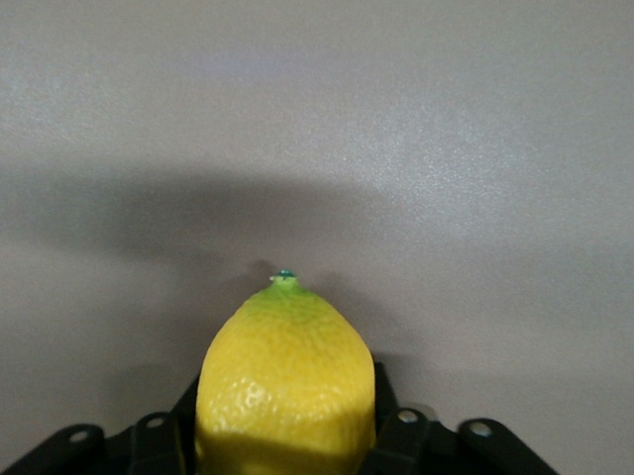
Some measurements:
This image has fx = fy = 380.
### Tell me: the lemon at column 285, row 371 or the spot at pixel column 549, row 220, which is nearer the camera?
lemon at column 285, row 371

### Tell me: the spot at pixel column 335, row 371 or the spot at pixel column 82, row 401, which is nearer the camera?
spot at pixel column 335, row 371

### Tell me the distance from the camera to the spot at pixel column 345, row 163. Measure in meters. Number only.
0.142

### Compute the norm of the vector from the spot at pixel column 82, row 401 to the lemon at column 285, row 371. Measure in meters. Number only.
0.104

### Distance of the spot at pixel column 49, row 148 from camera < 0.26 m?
yes

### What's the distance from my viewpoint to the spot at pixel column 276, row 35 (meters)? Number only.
0.137

